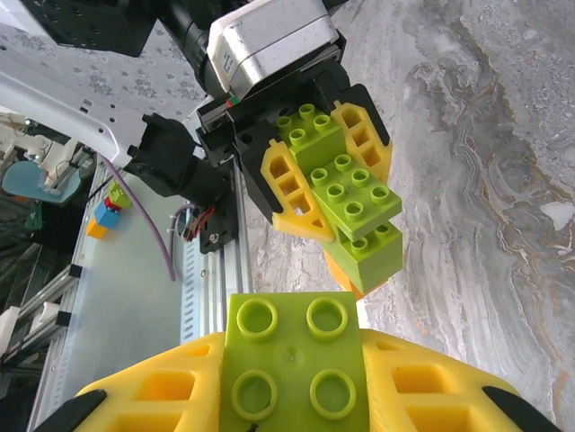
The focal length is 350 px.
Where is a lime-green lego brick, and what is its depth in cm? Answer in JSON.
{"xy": [356, 202], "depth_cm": 17.6}
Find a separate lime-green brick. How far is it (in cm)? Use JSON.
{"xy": [294, 371], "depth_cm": 7.6}
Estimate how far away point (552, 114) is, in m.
0.274
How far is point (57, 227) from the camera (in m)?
3.182
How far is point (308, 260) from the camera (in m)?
0.376
